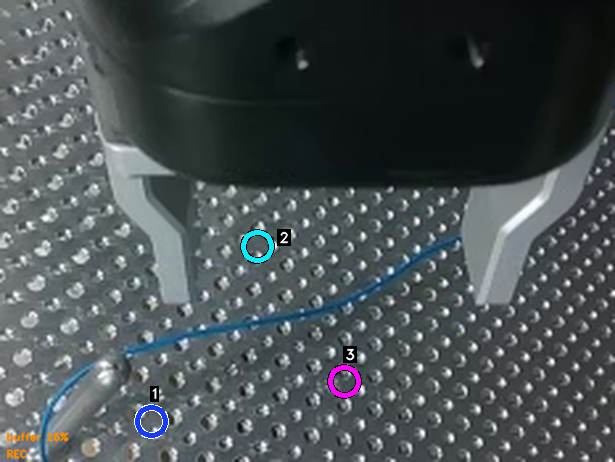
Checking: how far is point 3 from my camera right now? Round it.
~46 centimeters
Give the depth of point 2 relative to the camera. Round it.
~47 centimeters
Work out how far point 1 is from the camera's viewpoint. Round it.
~41 centimeters
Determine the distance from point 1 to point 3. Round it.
~12 centimeters
